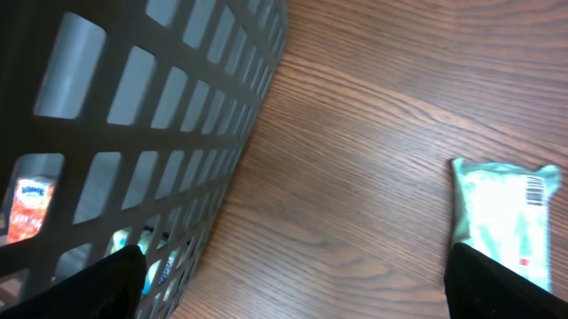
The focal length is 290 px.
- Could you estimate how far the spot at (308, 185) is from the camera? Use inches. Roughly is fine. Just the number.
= 12
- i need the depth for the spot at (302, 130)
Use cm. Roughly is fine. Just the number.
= 30
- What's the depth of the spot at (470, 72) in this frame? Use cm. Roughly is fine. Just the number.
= 26
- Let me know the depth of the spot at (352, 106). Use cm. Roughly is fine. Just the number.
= 29
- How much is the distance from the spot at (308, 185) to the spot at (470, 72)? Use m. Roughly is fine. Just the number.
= 0.19
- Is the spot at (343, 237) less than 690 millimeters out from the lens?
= yes
